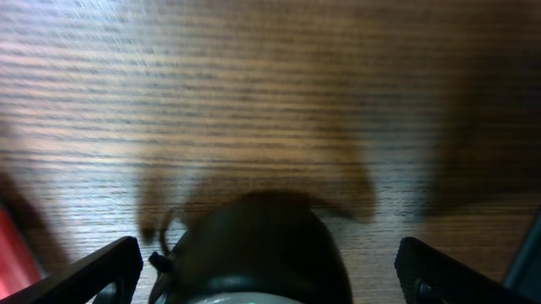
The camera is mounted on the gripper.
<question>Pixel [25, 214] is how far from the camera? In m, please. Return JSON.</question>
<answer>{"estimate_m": 0.093}</answer>
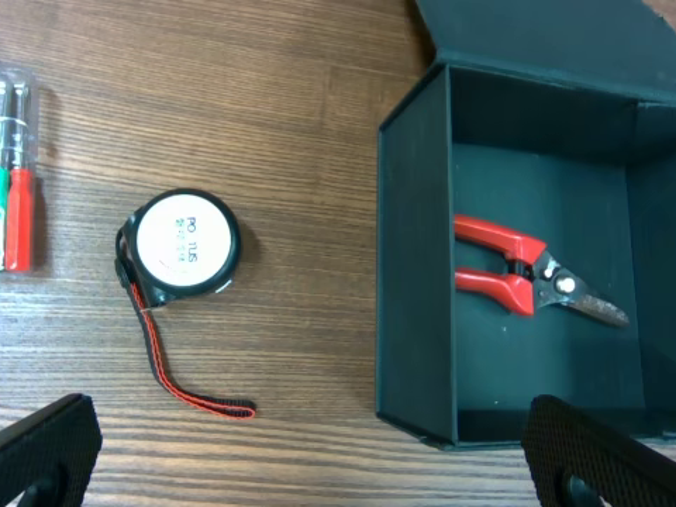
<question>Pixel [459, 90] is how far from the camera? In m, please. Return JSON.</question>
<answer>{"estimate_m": 0.246}</answer>
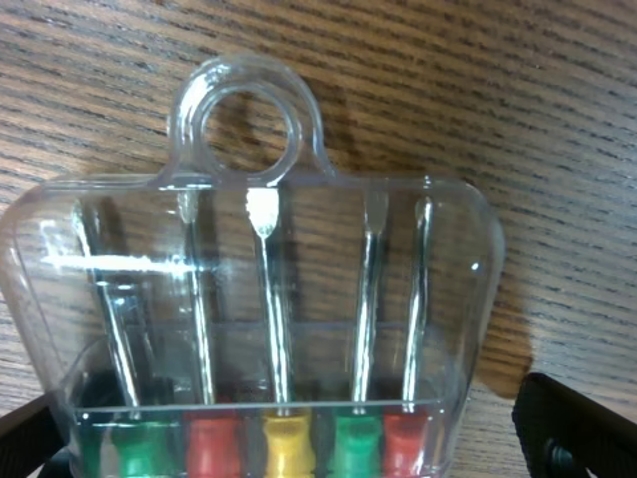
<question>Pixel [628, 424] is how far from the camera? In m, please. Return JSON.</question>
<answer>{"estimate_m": 0.069}</answer>
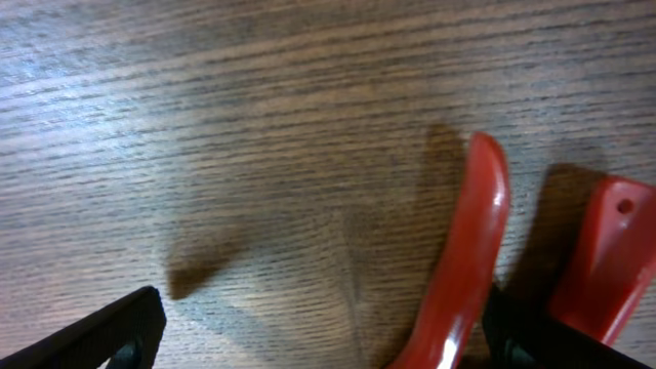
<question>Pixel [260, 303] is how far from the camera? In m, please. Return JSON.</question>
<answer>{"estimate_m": 0.101}</answer>
